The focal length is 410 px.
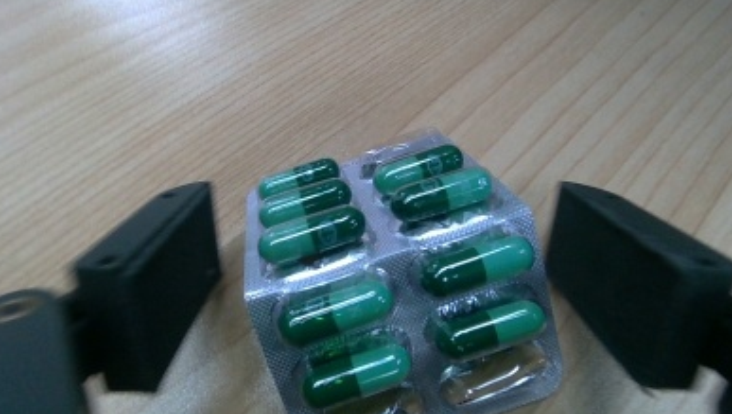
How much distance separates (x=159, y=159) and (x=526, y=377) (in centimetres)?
11.1

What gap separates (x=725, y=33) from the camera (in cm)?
13.7

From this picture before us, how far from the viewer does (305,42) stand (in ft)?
0.45

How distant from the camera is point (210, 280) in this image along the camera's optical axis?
0.305ft

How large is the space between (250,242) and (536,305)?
5.9cm

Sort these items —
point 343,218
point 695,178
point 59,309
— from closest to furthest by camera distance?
point 59,309, point 343,218, point 695,178

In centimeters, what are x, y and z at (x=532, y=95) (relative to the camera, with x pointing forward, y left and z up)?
(12.7, -5.1, 3.4)

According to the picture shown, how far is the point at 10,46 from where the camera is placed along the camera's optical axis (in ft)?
0.46

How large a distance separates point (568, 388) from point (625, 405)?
0.46 inches

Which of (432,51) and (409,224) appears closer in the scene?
(409,224)

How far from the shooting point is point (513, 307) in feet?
0.25

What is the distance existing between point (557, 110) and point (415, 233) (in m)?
0.07

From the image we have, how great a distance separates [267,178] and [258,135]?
0.03 m

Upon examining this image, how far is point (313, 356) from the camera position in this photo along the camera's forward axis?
7.6 centimetres

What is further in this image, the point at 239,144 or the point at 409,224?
the point at 239,144

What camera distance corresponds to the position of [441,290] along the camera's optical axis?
7.4 cm

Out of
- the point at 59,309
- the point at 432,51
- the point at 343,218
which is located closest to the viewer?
the point at 59,309

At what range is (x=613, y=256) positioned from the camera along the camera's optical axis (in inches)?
2.82

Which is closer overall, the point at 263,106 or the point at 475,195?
the point at 475,195

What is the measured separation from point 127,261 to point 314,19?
112mm

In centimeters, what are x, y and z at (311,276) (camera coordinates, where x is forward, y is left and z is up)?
(7.7, 1.0, -1.3)

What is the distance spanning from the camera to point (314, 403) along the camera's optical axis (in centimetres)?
7.3

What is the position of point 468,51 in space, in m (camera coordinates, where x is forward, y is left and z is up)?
(0.135, -0.033, 0.051)
